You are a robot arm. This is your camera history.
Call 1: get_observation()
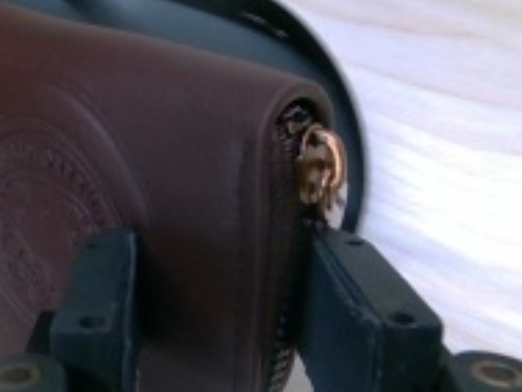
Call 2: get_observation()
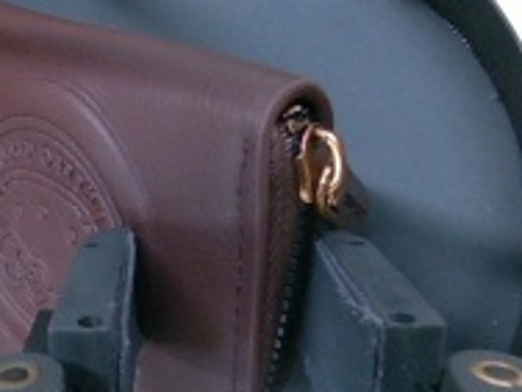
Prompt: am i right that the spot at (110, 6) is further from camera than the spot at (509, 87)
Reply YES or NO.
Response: YES

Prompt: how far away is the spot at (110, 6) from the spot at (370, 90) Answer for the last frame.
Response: Around 7.9 cm, point to point.

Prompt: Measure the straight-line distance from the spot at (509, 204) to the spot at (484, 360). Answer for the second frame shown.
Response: 6.5 cm or so.

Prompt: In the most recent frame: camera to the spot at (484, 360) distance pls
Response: It's about 7.7 cm away.

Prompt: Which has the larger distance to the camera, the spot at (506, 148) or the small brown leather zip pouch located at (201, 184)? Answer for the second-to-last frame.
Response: The spot at (506, 148), by depth.

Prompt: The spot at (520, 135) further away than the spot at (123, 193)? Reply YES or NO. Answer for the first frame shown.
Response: YES

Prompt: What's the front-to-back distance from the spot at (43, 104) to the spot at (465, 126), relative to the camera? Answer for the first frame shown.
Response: The spot at (465, 126) sits 12.3 cm further back.

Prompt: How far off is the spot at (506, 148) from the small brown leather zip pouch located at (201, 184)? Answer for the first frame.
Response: roughly 15.5 cm

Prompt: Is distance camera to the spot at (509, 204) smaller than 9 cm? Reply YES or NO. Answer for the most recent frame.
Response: NO

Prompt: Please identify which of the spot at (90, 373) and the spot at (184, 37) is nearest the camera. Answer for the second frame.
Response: the spot at (90, 373)

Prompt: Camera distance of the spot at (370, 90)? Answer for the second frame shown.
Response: It's roughly 14.5 cm from the lens.

